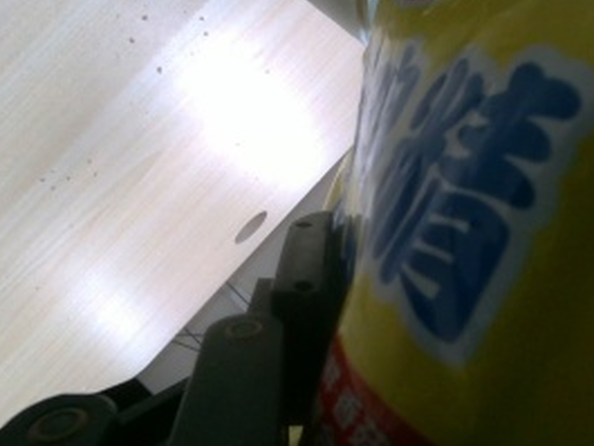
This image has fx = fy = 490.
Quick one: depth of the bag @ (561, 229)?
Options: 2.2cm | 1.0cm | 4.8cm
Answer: 4.8cm
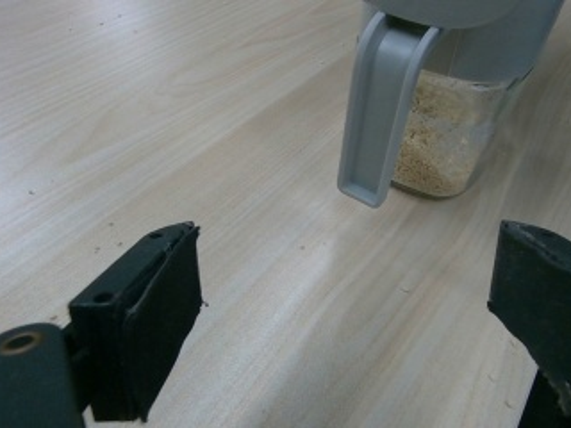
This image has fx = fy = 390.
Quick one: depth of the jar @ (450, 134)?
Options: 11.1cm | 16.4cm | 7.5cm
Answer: 16.4cm
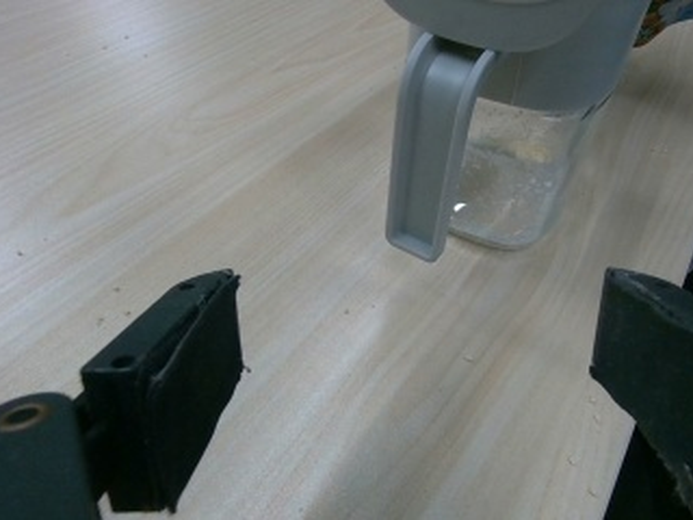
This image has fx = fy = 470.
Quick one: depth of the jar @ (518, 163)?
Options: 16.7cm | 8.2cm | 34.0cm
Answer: 16.7cm
